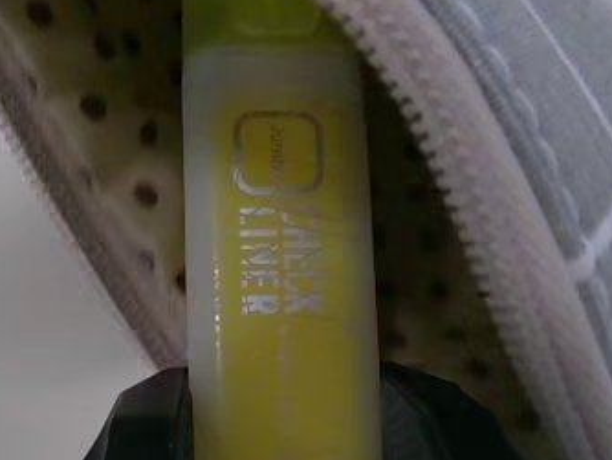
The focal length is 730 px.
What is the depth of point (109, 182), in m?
0.108
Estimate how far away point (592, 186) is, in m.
0.075
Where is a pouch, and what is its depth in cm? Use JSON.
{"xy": [592, 202], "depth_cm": 7.4}
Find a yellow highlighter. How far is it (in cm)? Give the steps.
Location: (281, 310)
Edge pixels: (188, 297), (375, 290)
Size in the image = sqrt((375 - 188)^2 + (297 - 290)^2) = 187 px
Physical size ≈ 2.3 cm
Distance from the camera = focal length * physical size / size in the image = 730 * 2.3 / 187 = 9.0 cm
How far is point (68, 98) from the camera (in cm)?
10.3
